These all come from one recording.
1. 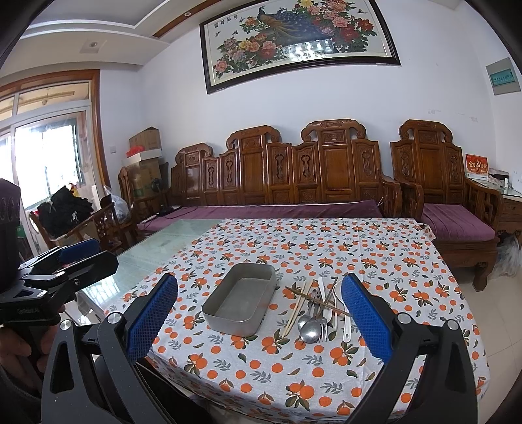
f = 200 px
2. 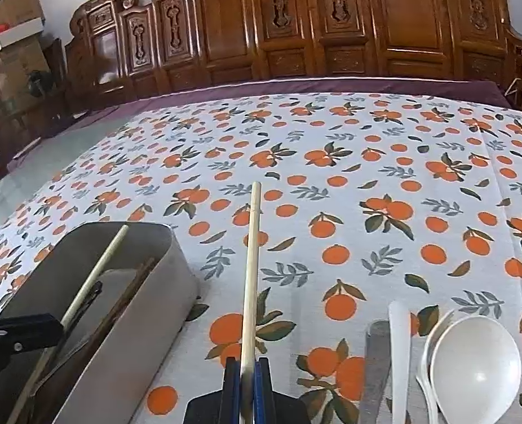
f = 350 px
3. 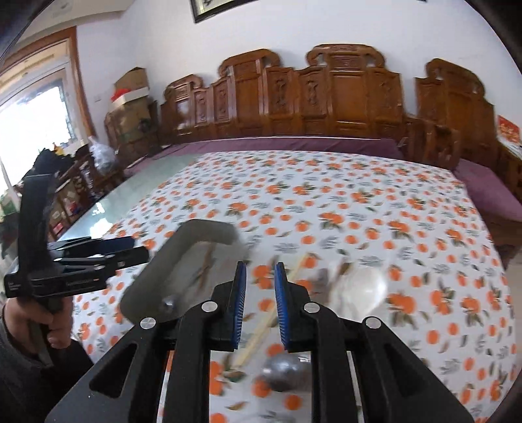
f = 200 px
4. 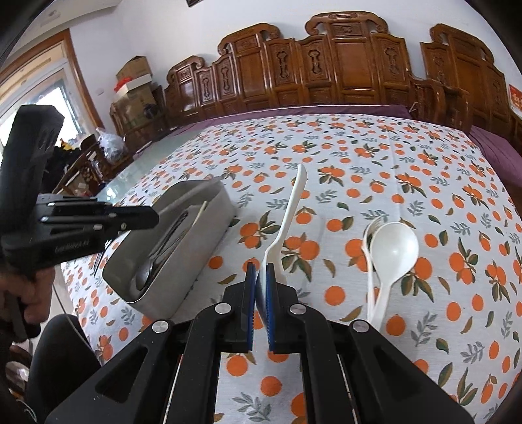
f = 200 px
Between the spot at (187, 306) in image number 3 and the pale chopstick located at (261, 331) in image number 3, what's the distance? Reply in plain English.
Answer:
It comes to 4.6 in.
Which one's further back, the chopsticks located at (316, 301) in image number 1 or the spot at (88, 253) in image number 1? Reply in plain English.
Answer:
Farther: the chopsticks located at (316, 301) in image number 1
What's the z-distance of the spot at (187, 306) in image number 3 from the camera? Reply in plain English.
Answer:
10.4 in or so.
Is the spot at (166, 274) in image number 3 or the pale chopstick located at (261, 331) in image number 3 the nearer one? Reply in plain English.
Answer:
The pale chopstick located at (261, 331) in image number 3 is nearer the lens.
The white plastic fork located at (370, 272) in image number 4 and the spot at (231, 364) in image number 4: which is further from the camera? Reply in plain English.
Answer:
I think the white plastic fork located at (370, 272) in image number 4.
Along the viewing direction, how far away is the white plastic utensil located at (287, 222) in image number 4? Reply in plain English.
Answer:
About 6.2 in.
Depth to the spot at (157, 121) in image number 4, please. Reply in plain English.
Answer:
I'd say 65.3 in.
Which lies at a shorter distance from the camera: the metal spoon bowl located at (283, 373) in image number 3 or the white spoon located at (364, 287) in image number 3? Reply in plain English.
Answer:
That's the metal spoon bowl.
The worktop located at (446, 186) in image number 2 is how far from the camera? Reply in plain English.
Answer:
The camera is 12.2 in from the worktop located at (446, 186) in image number 2.
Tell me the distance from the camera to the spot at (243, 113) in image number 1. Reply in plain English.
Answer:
The camera is 65.4 in from the spot at (243, 113) in image number 1.
